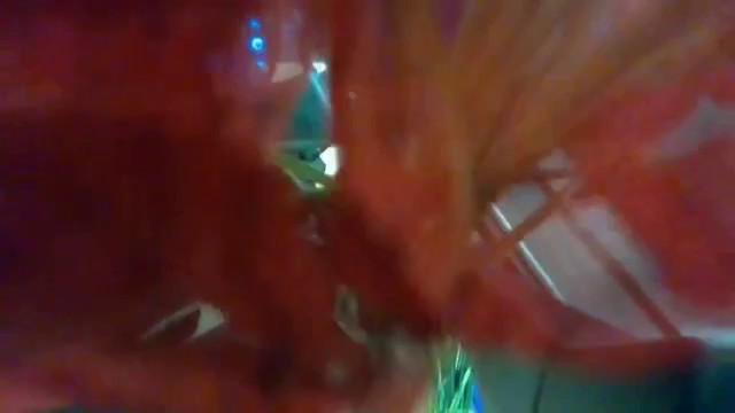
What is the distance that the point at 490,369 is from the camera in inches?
3.18

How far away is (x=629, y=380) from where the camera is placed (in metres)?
0.046

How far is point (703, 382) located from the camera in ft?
0.117
